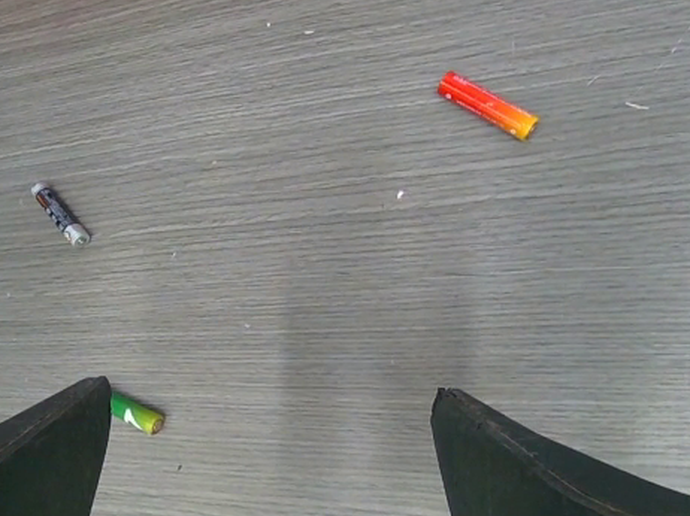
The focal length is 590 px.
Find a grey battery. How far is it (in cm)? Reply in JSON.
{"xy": [76, 236], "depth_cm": 30.0}
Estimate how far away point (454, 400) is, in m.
0.132
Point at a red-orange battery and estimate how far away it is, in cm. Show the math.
Position in the image: (511, 118)
Endpoints: (441, 81), (532, 129)
Size in pixels = sqrt((532 - 441)^2 + (129 - 81)^2) = 103 px
Real size: about 4.3 cm
Depth = focal length * real size / size in pixels = 590 * 4.3 / 103 = 24.6 cm
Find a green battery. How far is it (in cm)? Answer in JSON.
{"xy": [126, 409], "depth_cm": 28.6}
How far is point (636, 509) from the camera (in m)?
0.072
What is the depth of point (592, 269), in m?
0.228
